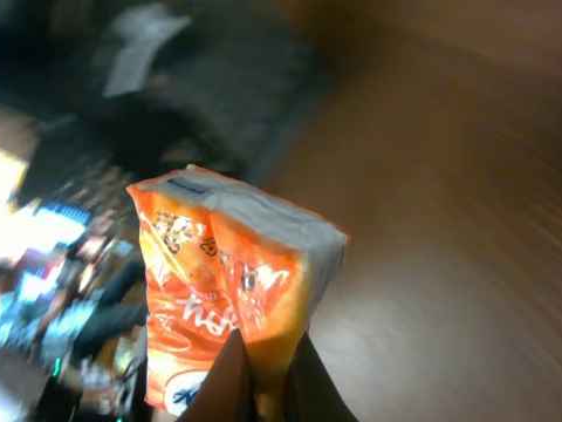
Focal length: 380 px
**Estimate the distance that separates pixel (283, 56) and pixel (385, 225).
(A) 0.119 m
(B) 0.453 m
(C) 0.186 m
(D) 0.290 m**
D

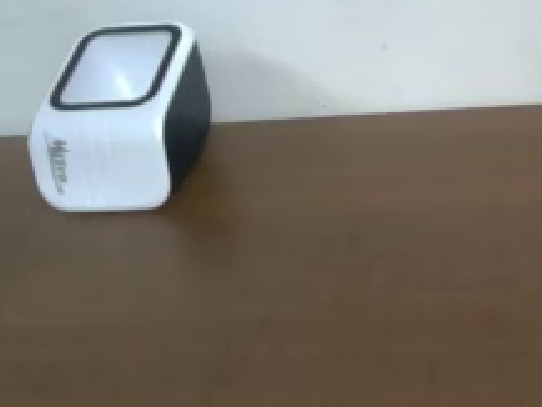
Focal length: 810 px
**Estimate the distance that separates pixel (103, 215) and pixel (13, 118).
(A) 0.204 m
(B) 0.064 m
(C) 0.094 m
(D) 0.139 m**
A

